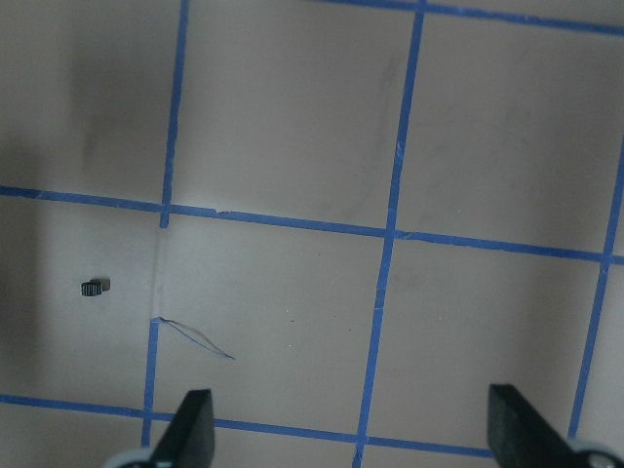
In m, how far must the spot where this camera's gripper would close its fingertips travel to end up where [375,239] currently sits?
0.344

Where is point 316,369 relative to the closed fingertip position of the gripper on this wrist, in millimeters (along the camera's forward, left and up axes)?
(351, 9, -95)

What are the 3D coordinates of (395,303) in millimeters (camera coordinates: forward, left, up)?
(502, -90, -77)

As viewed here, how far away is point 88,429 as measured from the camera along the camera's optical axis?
523 mm

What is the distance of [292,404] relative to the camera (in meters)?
0.516

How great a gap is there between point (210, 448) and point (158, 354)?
15.88 inches

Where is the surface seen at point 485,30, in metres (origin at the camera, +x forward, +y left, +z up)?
(0.470, -0.178, 0.211)

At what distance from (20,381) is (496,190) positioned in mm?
576

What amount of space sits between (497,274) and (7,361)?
1.843ft

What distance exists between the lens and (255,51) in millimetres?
476

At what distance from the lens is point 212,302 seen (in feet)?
1.657

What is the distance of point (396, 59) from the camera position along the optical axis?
1.557ft

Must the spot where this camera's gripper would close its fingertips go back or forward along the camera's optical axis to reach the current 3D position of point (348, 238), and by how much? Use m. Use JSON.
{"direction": "forward", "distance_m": 0.335}

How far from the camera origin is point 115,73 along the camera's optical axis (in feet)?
1.577

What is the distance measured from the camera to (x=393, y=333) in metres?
0.506

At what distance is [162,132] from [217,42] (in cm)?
11.1

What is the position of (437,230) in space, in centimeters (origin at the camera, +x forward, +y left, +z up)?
(49.3, -13.4, 0.4)

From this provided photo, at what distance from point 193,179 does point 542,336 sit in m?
0.422

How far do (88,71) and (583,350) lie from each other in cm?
62.1

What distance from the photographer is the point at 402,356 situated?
50.9 cm

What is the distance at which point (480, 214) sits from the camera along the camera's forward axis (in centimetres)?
49.1

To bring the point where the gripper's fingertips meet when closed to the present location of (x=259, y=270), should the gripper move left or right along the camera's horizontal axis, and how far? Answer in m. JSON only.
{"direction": "left", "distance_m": 0.072}
